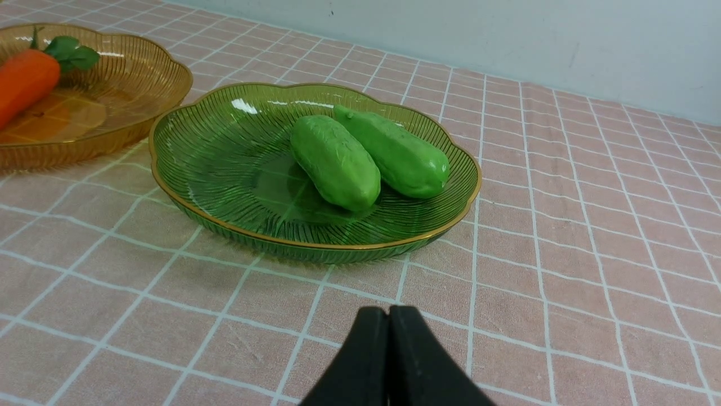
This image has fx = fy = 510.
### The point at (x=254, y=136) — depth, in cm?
44.6 centimeters

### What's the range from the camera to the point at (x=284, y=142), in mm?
457 millimeters

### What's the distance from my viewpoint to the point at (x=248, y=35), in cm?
70.6 centimeters

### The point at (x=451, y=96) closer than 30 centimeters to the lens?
no

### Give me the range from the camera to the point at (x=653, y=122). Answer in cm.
66.8 centimeters

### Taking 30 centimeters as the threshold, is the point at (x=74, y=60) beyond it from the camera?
yes

